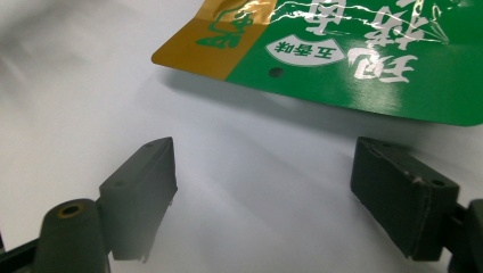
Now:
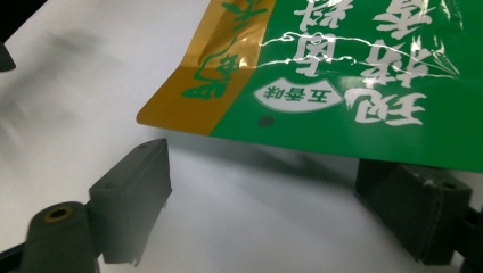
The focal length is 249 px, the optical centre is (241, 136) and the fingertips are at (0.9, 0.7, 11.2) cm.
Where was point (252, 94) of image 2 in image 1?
[264, 48]
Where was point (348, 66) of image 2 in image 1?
[353, 28]
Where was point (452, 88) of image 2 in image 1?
[440, 52]
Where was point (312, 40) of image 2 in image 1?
[324, 3]
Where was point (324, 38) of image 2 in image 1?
[334, 0]
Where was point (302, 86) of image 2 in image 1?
[310, 43]
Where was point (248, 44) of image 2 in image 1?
[263, 4]
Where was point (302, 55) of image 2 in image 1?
[313, 15]
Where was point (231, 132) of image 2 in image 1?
[244, 80]
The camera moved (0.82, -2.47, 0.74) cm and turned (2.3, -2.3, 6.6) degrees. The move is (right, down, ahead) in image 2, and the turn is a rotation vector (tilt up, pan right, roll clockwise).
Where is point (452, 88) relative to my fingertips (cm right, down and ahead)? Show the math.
In image 1: (440, 52)
Lens distortion: small
Corrected for the turn = (440, 52) rotated by (-2.3, 2.3, -6.6) degrees = (443, 37)
Disparity in y = 37 - 88 = -51 px
Pixels from centre = 37 - 136 = -99 px
Depth = (focal length × move down - pixels from centre × move ahead) / disparity = (249 × (-2.47) - (-99) × 0.74) / (-51) = (-615.03 - (-73.26)) / (-51) = -541.77 / (-51) = 10.6 cm
Right of the camera = (x - centre x) × depth / focal length = (452 - 241) × 10.6 / 249 = 9.0 cm
Down from the camera = (y - centre y) × depth / focal length = (88 - 136) × 10.6 / 249 = -2.0 cm
From the fingertips = (right, down, depth) - fingertips = (9.0, -2.0, 10.6) - (0.9, 0.7, 11.2) = (8.1, -2.7, -0.6) cm
If I closed now, would that point be between the fingertips? no
